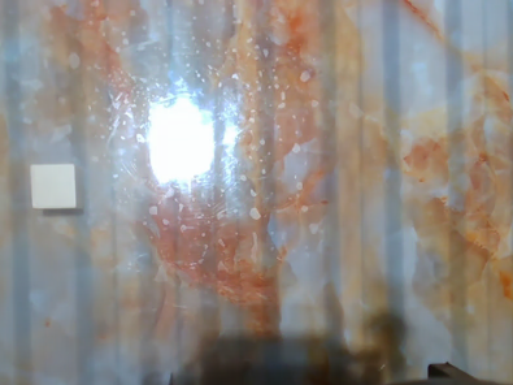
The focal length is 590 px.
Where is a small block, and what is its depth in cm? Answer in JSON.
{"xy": [51, 176], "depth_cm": 39.9}
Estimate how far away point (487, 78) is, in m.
0.425
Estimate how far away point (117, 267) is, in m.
0.429
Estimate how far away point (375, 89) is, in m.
0.425
